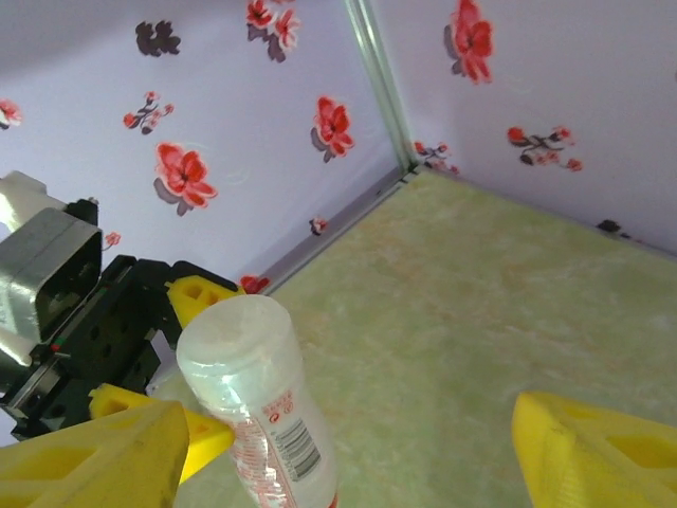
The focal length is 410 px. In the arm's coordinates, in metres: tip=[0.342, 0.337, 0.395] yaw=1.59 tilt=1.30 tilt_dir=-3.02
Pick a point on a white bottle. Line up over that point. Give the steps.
White bottle: pixel (238, 351)
Where the gripper would land: below the image
Gap right in the image ≈ -0.066 m
Gap up in the image ≈ 0.061 m
Image right, in the arm's axes = (cos(yaw), sin(yaw)) = (cos(1.59), sin(1.59)) = (-0.019, 1.000)
Image up, in the arm's axes = (-sin(yaw), cos(yaw)) = (-1.000, -0.019)
Move = gap right × image right + gap up × image up = -0.066 × (-0.019, 1.000) + 0.061 × (-1.000, -0.019) = (-0.060, -0.067) m
Goal = tip + move = (0.342, 0.337) + (-0.060, -0.067) = (0.282, 0.270) m
Distance to move = √((-0.060)² + (-0.067)²) = 0.090 m
Already lined up (within 0.02 m)? 0.090 ≥ 0.02, so no
